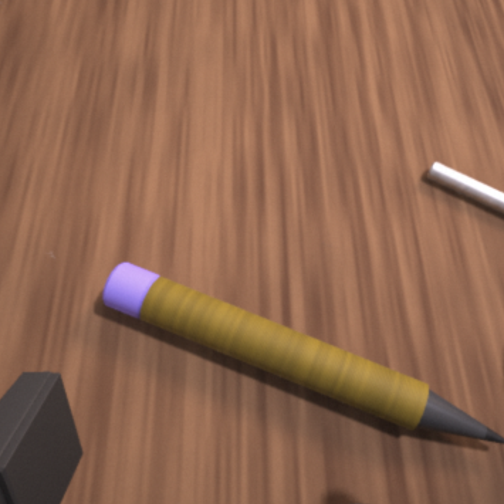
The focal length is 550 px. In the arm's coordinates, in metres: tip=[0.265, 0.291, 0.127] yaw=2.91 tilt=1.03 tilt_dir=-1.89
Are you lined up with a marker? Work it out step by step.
Marker: at (287, 354)
Going straight down, the gripper lands at: (280, 465)
Gap right in the image: about 0.000 m
Gap up in the image: about 0.029 m
Image right, in the arm's axes = (cos(yaw), sin(yaw)) = (cos(2.91), sin(2.91)) = (-0.973, 0.230)
Image up, in the arm's axes = (-sin(yaw), cos(yaw)) = (-0.230, -0.973)
Move = gap right * image right + gap up * image up = 0.000 * (-0.973, 0.230) + 0.029 * (-0.230, -0.973) = (-0.007, -0.028) m
Target = tip + move = (0.265, 0.291) + (-0.007, -0.028) = (0.258, 0.263) m
Distance to move = sqrt((-0.007)^2 + (-0.028)^2) = 0.029 m
Lined up (within 0.02 m)? 0.029 >= 0.02, so no
